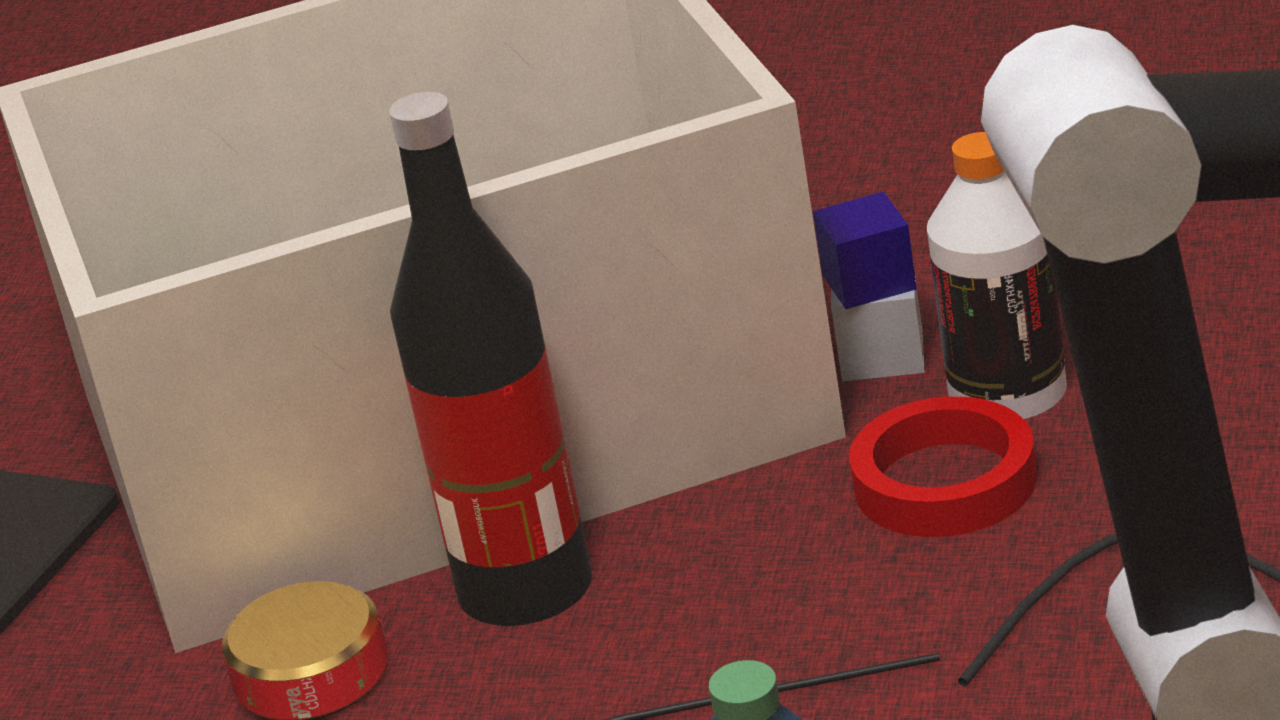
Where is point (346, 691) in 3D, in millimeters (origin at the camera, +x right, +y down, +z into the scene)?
(-155, 175, 1672)

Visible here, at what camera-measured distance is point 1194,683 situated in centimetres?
127.3

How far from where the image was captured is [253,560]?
1.736 meters

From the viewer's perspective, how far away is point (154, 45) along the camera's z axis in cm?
189.7

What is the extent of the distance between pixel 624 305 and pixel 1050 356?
25.2 centimetres

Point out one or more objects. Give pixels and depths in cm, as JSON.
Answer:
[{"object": "bottle", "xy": [994, 289], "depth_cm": 176.2}, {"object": "can", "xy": [305, 651], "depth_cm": 167.0}]

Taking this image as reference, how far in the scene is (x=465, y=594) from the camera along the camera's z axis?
172.5 cm

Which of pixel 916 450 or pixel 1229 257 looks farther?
pixel 1229 257

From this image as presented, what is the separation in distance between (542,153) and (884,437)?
0.346 m

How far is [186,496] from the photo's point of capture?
170.3cm

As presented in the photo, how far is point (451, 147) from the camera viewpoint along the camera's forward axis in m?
1.598

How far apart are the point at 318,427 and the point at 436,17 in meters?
0.337

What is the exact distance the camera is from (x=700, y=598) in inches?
67.45

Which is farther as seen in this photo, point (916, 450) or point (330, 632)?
point (916, 450)

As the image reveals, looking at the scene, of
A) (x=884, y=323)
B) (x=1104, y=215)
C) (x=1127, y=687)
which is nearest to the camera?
(x=1104, y=215)

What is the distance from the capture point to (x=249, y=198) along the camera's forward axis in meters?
1.953

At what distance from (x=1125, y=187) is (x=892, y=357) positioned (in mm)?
715

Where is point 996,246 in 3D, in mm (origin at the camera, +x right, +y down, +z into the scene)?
(197, -63, 1749)
